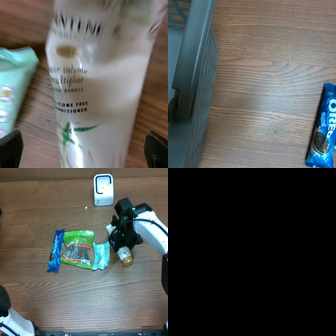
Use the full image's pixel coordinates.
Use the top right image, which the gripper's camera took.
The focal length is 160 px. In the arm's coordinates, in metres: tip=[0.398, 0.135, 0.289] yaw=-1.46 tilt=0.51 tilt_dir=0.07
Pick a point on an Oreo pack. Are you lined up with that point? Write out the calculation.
Oreo pack: at (329, 126)
Spot straight below the gripper: (246, 110)
Offset right in the picture: about 0.185 m
Offset up in the picture: about -0.033 m
Picture right, in the arm's axes = (cos(yaw), sin(yaw)) = (cos(-1.46), sin(-1.46)) = (0.111, -0.994)
Picture up, in the arm's axes = (-sin(yaw), cos(yaw)) = (0.994, 0.111)
Move = offset right * picture right + offset up * picture up = 0.185 * (0.111, -0.994) + (-0.033) * (0.994, 0.111) = (-0.012, -0.188) m
Goal = tip + move = (0.398, 0.135) + (-0.012, -0.188) = (0.386, -0.053) m
Length of the move = sqrt((-0.012)^2 + (-0.188)^2) = 0.188 m
Lined up (within 0.02 m)? 0.188 >= 0.02, so no
